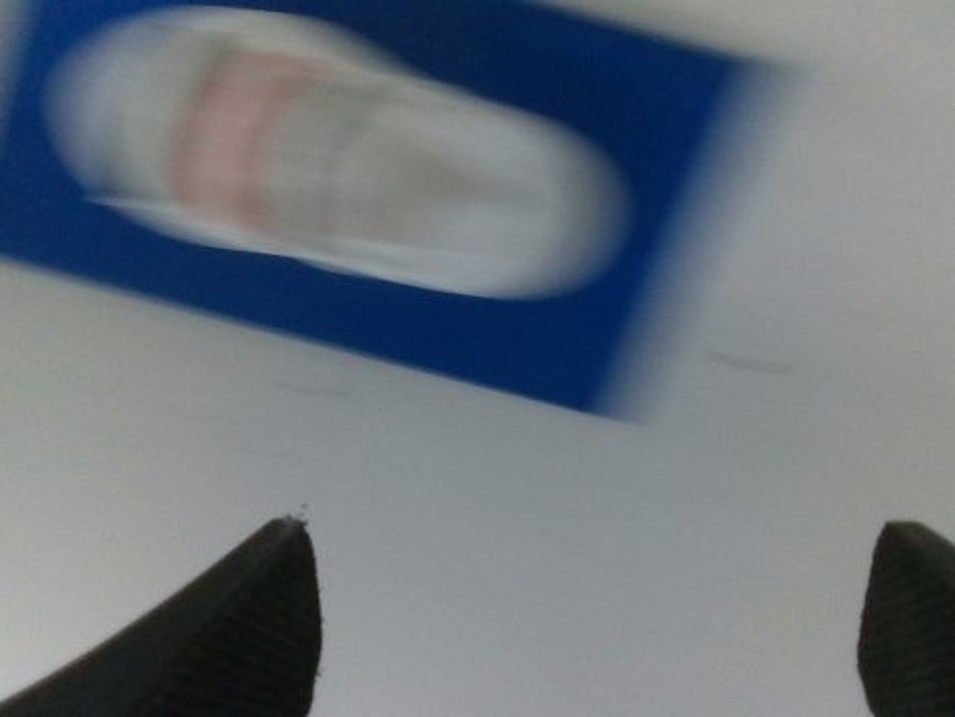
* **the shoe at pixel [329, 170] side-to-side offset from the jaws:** left 6.1 centimeters
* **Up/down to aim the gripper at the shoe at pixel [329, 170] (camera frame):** up
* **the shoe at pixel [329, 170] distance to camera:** 23.8 centimeters
